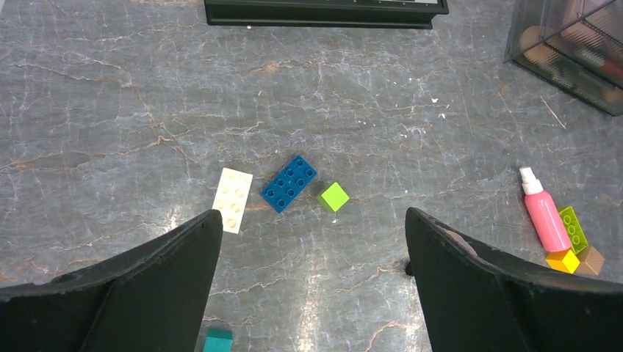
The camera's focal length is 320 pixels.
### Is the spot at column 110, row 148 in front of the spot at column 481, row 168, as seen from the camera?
Yep.

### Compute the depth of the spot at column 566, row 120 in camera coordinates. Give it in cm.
52.0 cm.

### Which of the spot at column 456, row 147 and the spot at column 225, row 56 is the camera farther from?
The spot at column 456, row 147.

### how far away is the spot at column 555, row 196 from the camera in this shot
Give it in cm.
48.7 cm.

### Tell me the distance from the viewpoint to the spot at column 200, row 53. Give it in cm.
35.9 cm.

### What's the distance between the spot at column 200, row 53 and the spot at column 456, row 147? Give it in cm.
35.5 cm.

